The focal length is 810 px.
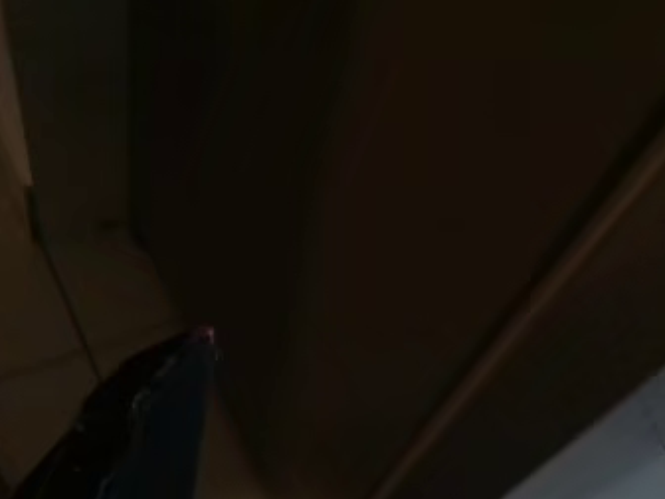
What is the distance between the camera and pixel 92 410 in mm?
84

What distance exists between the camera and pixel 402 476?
1.788 ft

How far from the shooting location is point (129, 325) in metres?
0.90

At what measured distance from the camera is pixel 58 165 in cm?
85.6

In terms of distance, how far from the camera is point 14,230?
3.055ft

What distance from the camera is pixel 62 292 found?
35.60 inches

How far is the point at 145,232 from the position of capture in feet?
3.01

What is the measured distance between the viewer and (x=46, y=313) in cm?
88.8
